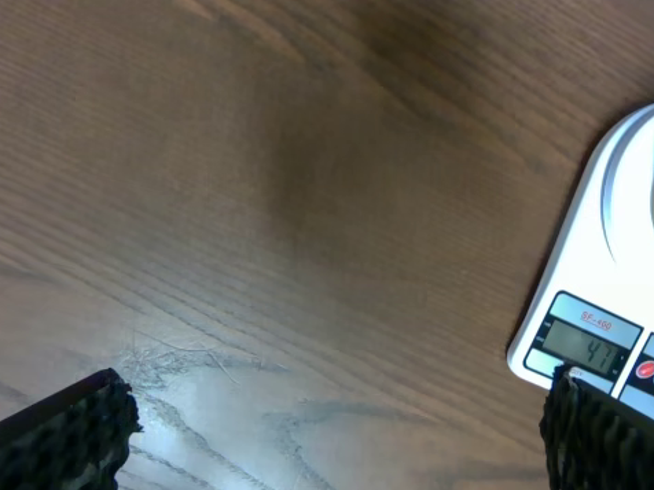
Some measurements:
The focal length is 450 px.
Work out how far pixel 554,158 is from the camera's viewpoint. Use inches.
Close to 11.7 inches.
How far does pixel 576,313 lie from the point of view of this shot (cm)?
Approximately 27.6 centimeters.
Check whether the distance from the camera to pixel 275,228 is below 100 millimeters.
no
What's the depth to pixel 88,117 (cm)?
Its depth is about 26.6 centimeters.
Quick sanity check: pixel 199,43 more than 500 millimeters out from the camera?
no
